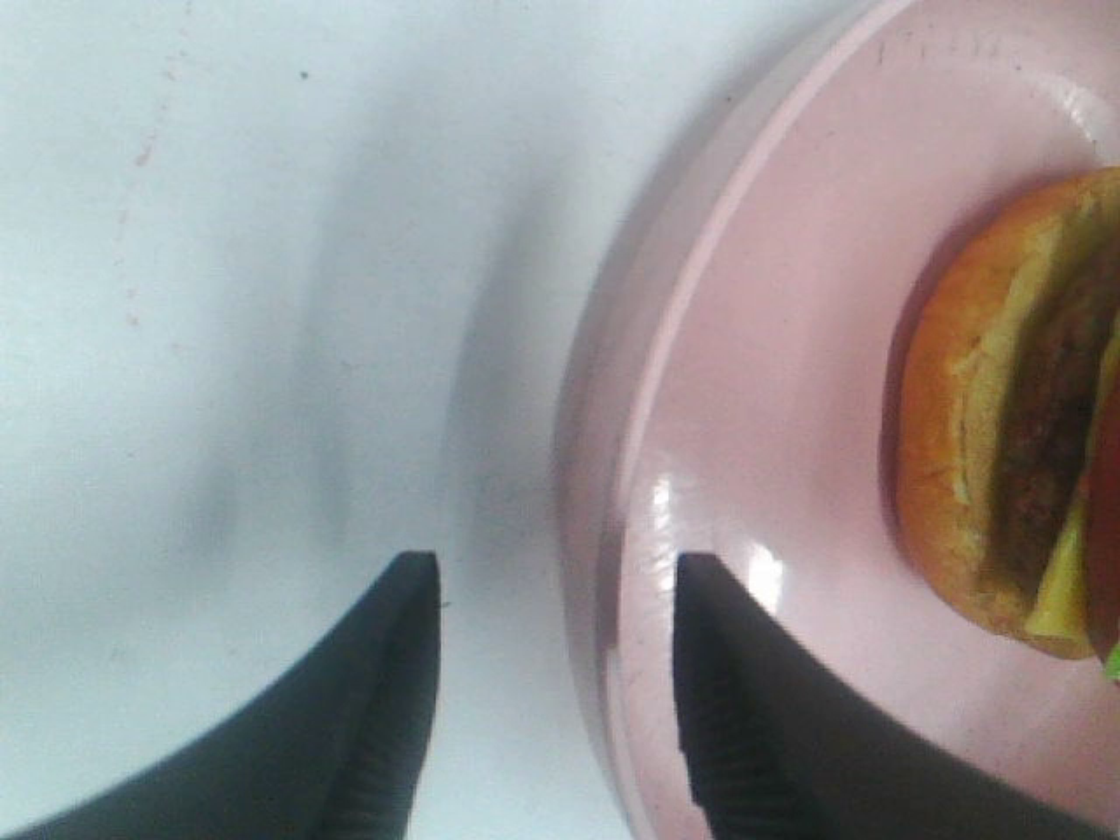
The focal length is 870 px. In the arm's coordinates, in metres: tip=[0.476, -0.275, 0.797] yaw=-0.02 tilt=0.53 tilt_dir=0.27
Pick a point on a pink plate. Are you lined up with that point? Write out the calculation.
Pink plate: at (788, 350)
Where the gripper would land: (457, 529)
Error right in the picture: about 0.072 m
Error up in the picture: about 0.025 m
Picture right, in the arm's axes = (cos(yaw), sin(yaw)) = (cos(-0.02), sin(-0.02)) = (1.000, -0.020)
Picture up, in the arm's axes = (-sin(yaw), cos(yaw)) = (0.020, 1.000)
Move = error right * picture right + error up * picture up = 0.072 * (1.000, -0.020) + 0.025 * (0.020, 1.000) = (0.072, 0.024) m
New position = tip + move = (0.476, -0.275) + (0.072, 0.024) = (0.548, -0.251) m
Length of the move = sqrt(0.072^2 + 0.024^2) = 0.076 m
Lined up (within 0.02 m)? 0.076 >= 0.02, so no
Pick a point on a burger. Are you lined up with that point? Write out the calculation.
Burger: at (1007, 422)
Where the gripper would land: (457, 529)
Error right in the picture: about 0.097 m
Error up in the picture: about 0.015 m
Picture right, in the arm's axes = (cos(yaw), sin(yaw)) = (cos(-0.02), sin(-0.02)) = (1.000, -0.020)
Picture up, in the arm's axes = (-sin(yaw), cos(yaw)) = (0.020, 1.000)
Move = error right * picture right + error up * picture up = 0.097 * (1.000, -0.020) + 0.015 * (0.020, 1.000) = (0.097, 0.013) m
New position = tip + move = (0.476, -0.275) + (0.097, 0.013) = (0.573, -0.262) m
Length of the move = sqrt(0.097^2 + 0.013^2) = 0.098 m
Lined up (within 0.02 m)? 0.098 >= 0.02, so no
